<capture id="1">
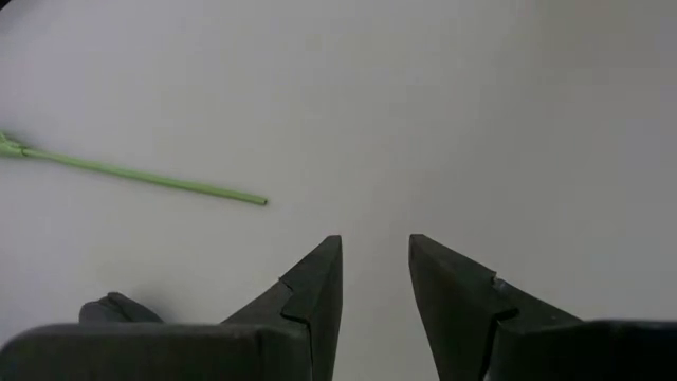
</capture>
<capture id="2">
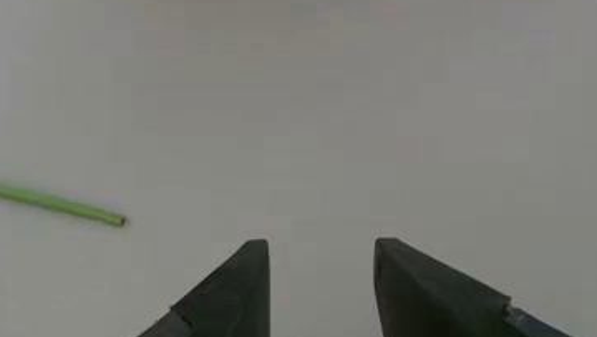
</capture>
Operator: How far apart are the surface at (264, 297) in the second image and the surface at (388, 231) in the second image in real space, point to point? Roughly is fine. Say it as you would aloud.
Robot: thirteen centimetres
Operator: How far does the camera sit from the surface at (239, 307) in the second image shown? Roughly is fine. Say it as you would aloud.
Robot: seven centimetres
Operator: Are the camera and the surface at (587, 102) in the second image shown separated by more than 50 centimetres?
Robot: no
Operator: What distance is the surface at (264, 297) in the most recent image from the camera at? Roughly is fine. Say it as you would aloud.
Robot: nine centimetres
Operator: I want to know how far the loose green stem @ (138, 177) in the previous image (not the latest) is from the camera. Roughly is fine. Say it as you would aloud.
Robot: twenty-three centimetres
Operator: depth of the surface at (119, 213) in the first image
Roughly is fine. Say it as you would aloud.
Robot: twenty-three centimetres
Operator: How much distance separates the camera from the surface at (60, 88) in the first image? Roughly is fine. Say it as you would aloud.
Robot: twenty-six centimetres
